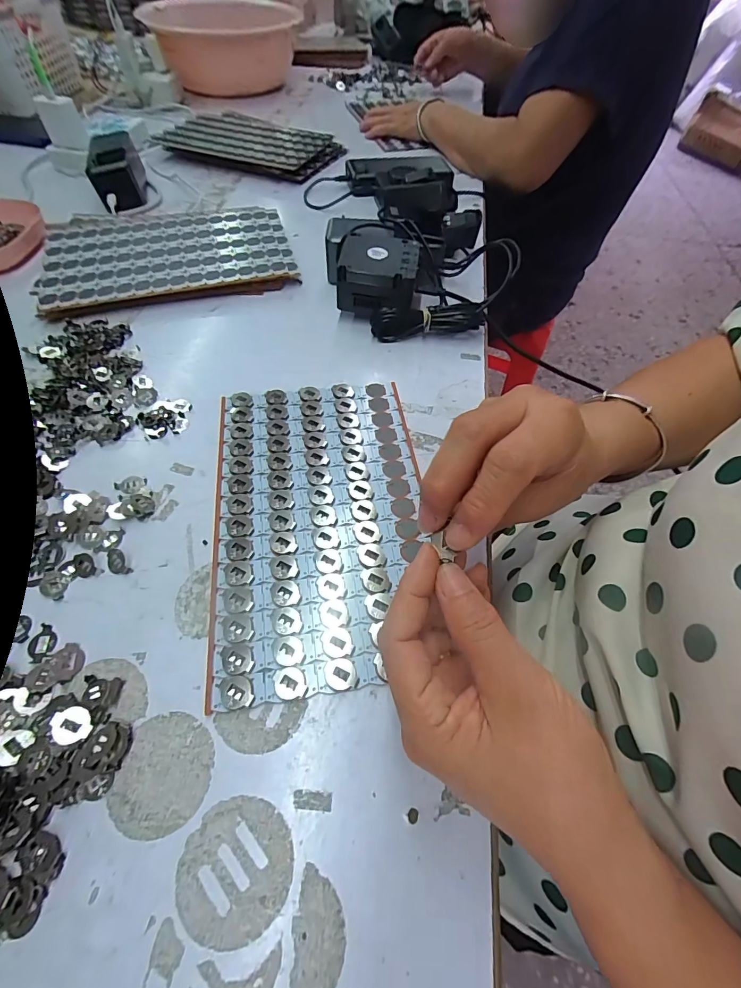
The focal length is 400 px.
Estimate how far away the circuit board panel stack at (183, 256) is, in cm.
47.2
